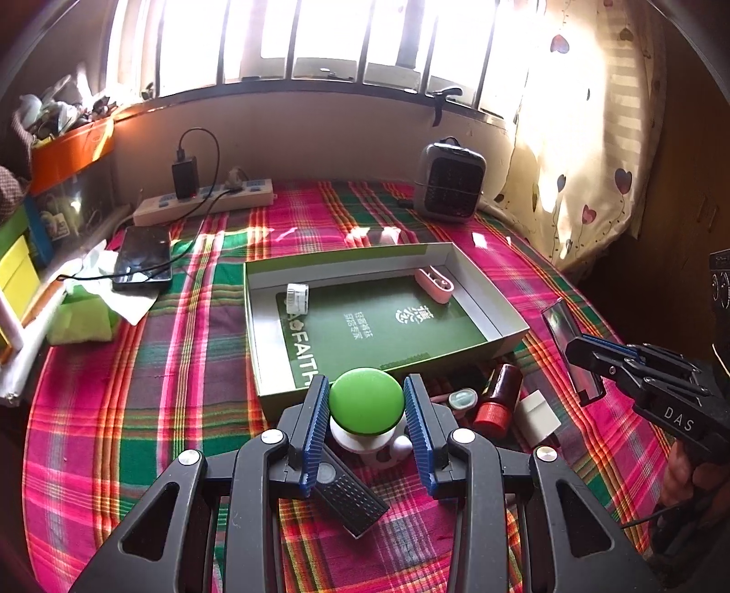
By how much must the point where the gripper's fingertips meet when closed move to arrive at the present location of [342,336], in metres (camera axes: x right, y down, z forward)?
(-0.019, -0.011, 0.114)

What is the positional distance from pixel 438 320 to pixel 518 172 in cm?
54.2

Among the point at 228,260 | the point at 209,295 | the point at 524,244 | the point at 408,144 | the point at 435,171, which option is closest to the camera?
the point at 209,295

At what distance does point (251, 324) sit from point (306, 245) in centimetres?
15.8

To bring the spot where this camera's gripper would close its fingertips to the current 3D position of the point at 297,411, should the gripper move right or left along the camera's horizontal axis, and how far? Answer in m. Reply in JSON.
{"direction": "left", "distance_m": 0.023}

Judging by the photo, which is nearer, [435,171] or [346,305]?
[346,305]

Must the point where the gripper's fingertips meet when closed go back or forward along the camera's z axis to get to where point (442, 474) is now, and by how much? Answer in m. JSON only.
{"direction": "back", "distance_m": 0.063}

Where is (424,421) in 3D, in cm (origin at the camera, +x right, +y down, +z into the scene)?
(2.0, 3.7, 8.7)

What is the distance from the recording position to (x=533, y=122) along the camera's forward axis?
18.23 inches

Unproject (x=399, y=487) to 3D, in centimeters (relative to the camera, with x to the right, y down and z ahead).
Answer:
(2.4, 11.8, 15.9)

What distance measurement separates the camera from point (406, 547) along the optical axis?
5.02 inches

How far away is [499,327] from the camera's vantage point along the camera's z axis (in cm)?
27.6

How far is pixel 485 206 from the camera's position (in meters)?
0.55

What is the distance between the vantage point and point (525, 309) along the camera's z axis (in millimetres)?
315

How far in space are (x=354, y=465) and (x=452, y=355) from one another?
0.353ft

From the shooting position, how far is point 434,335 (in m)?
0.26

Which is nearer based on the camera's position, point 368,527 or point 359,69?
point 368,527

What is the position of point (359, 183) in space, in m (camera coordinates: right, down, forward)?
(-0.009, -0.267, 0.553)

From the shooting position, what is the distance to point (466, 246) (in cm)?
41.5

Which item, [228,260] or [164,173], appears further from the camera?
[164,173]

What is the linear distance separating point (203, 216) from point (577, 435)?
57.3 centimetres

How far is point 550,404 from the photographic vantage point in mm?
216

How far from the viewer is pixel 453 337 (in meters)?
0.26

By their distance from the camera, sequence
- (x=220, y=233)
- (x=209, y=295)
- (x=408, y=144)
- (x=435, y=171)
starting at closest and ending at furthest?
1. (x=209, y=295)
2. (x=220, y=233)
3. (x=435, y=171)
4. (x=408, y=144)

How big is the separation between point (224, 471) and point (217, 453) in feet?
0.39

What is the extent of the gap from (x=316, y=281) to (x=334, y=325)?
0.06 metres

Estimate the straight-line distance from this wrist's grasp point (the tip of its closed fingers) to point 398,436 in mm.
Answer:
61
